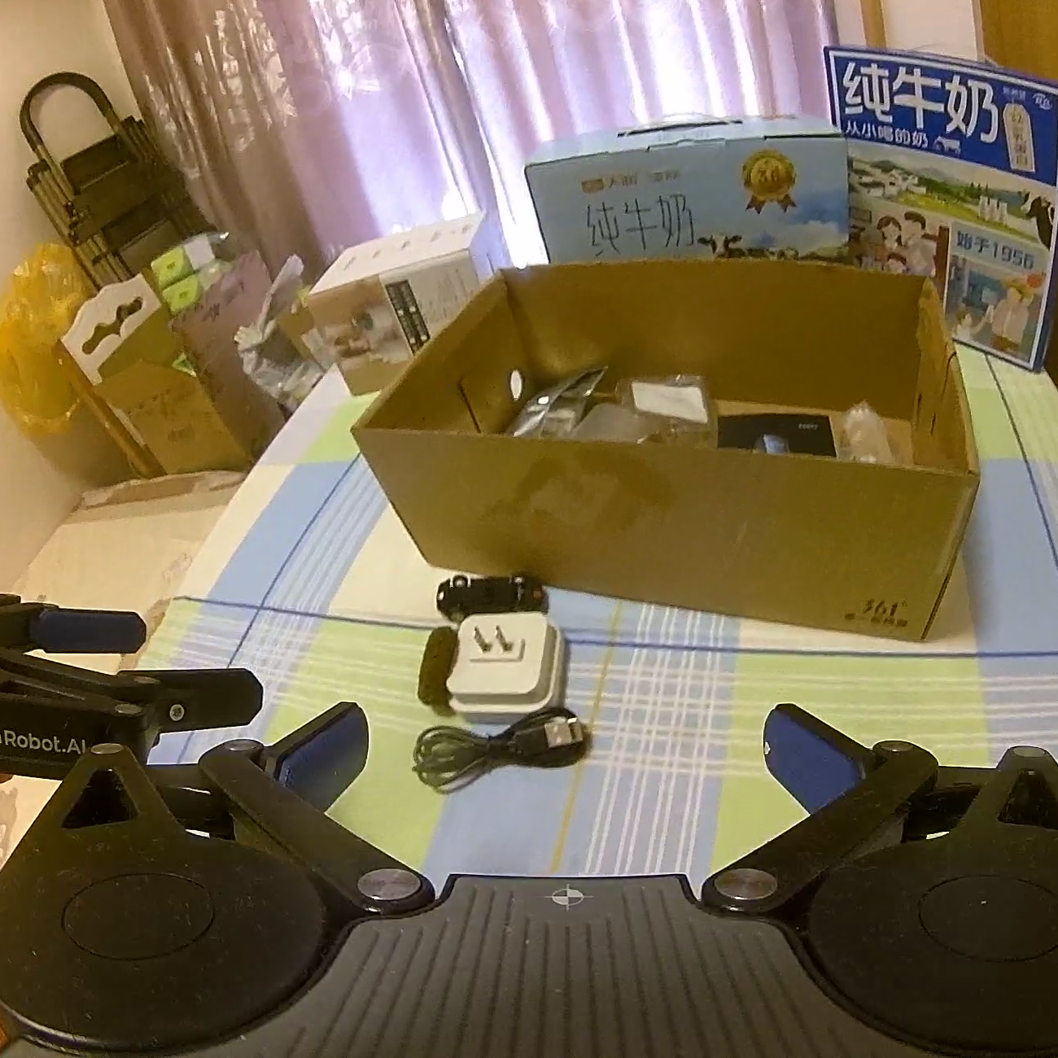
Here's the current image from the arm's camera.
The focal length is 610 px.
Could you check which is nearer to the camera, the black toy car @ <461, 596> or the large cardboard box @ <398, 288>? the black toy car
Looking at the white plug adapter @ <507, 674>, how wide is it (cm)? roughly 6.2 centimeters
